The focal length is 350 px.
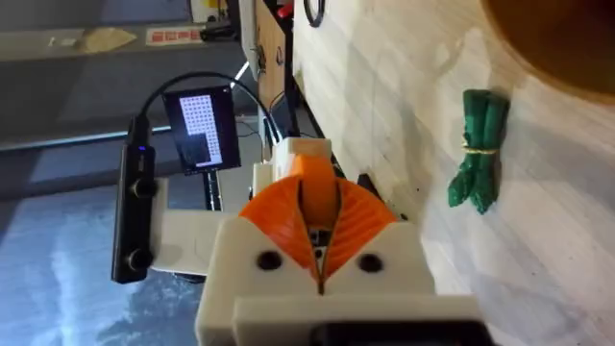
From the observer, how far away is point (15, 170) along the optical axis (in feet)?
7.399

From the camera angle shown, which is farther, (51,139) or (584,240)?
(51,139)

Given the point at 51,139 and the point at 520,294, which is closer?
the point at 520,294

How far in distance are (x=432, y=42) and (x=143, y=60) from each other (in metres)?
2.673

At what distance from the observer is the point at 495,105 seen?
0.256 meters

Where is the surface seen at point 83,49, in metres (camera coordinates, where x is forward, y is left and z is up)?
(2.390, 1.556, 0.807)

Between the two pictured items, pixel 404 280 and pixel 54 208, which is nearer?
pixel 404 280

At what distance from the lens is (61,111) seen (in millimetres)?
2333

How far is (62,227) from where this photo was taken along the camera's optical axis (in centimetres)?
215.2

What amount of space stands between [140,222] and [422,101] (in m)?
0.296

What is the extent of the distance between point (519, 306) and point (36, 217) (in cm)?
262.7

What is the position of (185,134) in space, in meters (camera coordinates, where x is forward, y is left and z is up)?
(1.785, 0.638, 0.171)

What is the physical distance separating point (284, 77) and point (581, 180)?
1208 millimetres

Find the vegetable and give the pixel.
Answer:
[478,149]

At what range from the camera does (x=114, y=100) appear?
96.20 inches

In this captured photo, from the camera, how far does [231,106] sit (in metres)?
1.785

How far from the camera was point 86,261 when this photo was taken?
209.0 cm

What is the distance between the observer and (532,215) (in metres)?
0.254
